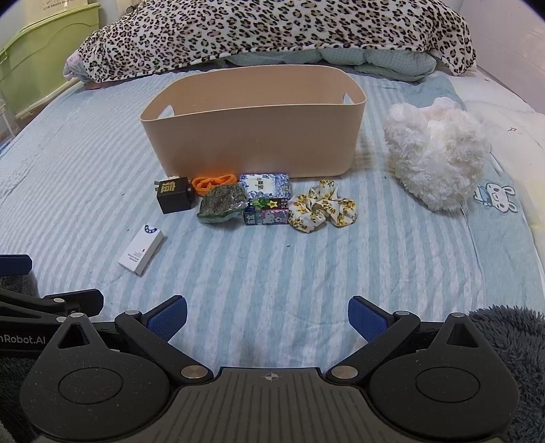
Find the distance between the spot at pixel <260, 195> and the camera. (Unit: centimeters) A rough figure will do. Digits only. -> 31
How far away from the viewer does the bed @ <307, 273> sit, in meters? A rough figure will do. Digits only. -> 0.27
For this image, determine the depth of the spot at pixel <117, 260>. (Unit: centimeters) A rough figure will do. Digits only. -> 28
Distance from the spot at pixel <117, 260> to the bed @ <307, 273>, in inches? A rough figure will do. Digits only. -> 9
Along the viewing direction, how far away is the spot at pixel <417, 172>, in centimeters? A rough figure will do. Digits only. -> 29
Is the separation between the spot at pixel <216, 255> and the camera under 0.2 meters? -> nope
